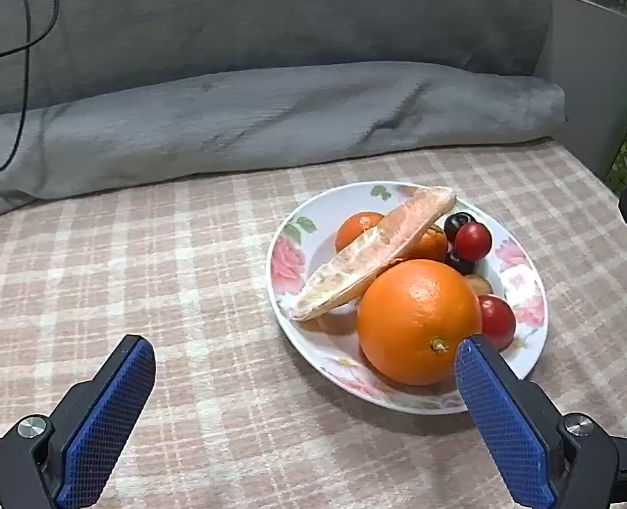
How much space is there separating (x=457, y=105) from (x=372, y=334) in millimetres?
297

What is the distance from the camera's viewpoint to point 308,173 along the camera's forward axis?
364mm

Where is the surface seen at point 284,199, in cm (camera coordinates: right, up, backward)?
(-2.4, 4.4, -33.6)

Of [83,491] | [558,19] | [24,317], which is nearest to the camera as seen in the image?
[83,491]

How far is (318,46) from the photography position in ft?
1.162

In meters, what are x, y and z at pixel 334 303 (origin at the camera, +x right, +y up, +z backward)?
(0.011, -0.026, -0.220)

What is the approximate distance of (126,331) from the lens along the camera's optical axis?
23.7cm

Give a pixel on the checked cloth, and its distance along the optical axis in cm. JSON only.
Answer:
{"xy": [40, 290], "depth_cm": 24.6}

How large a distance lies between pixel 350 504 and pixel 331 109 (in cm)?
31.4

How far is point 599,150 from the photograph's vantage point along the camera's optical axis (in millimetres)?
629

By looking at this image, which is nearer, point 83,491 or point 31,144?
point 83,491

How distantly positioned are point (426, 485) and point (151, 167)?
0.298 m

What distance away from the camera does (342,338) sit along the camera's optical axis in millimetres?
234

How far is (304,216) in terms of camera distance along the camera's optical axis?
279 mm

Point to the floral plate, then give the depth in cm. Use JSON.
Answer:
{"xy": [290, 266], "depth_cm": 25.3}

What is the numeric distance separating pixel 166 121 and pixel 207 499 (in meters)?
0.271

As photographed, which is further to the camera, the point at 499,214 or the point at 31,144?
the point at 499,214

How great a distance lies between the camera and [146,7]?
0.275m

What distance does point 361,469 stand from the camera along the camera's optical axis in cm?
19.3

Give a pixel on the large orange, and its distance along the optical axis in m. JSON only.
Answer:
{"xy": [415, 320], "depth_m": 0.182}
